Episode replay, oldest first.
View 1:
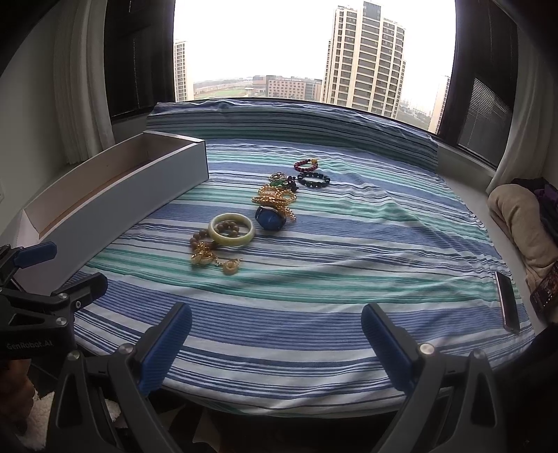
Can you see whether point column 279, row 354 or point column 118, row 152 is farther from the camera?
Point column 118, row 152.
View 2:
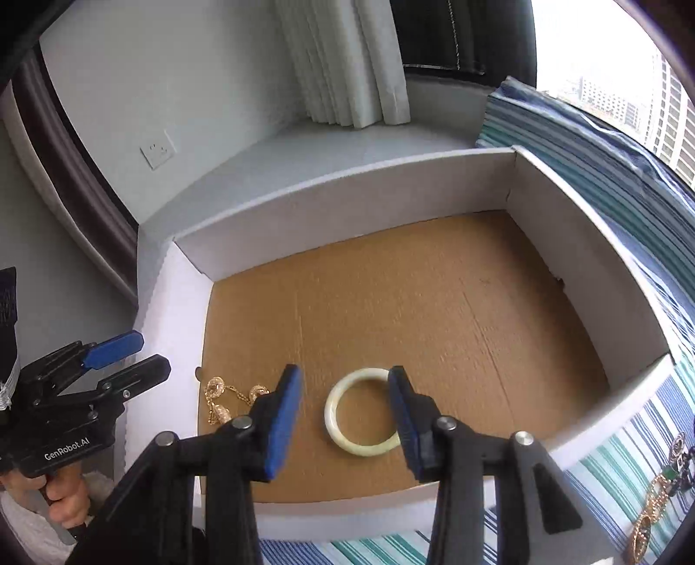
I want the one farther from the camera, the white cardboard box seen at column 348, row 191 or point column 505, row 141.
Point column 505, row 141.
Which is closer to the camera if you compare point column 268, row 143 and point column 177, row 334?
Point column 177, row 334.
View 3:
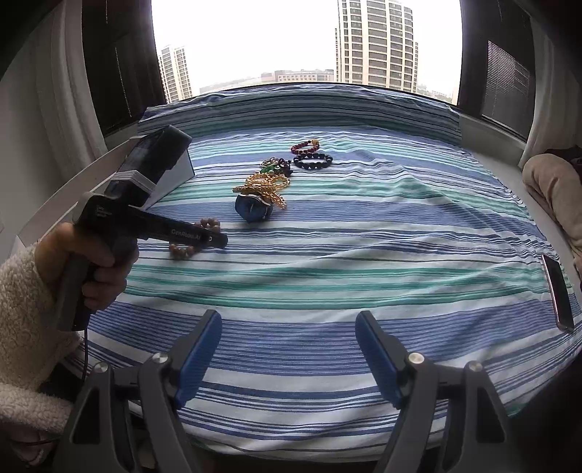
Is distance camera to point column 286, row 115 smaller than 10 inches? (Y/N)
N.
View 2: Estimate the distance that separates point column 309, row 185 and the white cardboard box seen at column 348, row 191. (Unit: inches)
1.7 inches.
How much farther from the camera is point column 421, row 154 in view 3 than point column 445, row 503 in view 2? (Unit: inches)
16.5 inches.
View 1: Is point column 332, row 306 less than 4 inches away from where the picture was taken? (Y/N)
N.
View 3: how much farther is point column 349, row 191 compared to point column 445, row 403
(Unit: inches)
8.7 inches.
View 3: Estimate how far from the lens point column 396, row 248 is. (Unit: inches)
10.0 inches.
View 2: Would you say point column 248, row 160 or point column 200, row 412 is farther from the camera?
Point column 248, row 160.
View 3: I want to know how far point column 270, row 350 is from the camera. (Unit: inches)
7.4 inches.
